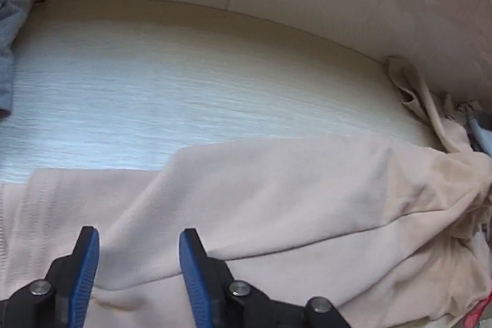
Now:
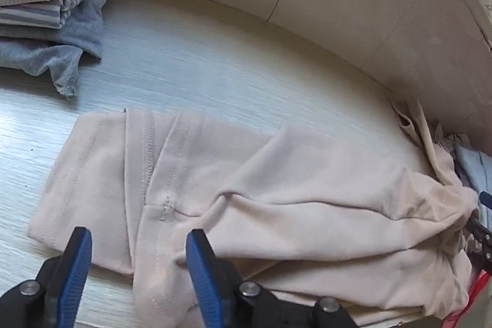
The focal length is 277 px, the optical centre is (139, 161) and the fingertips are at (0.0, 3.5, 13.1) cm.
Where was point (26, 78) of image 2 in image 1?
out of view
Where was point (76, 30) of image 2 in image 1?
out of view
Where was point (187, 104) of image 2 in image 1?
[107, 150]
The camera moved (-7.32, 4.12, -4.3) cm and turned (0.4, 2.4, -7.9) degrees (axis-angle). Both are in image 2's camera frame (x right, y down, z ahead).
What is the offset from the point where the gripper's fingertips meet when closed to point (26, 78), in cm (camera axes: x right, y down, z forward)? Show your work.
Match in image 1: out of view, so can't triangulate
Depth by eye ≈ 23.1 cm
Right of the camera ≈ -10.4 cm
Down from the camera ≈ -7.7 cm
Offset = (right, down, depth) - fingertips = (-10.4, -7.7, 23.1) - (0.0, 3.5, 13.1) = (-10.4, -11.2, 10.0) cm
Is that point where the fingertips would close? no
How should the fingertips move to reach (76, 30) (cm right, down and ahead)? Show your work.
Match in image 1: out of view, so can't triangulate
Depth by eye ≈ 23.3 cm
Right of the camera ≈ -5.9 cm
Down from the camera ≈ -12.2 cm
Offset = (right, down, depth) - fingertips = (-5.9, -12.2, 23.3) - (0.0, 3.5, 13.1) = (-5.9, -15.7, 10.2) cm
Is that point where the fingertips would close? no
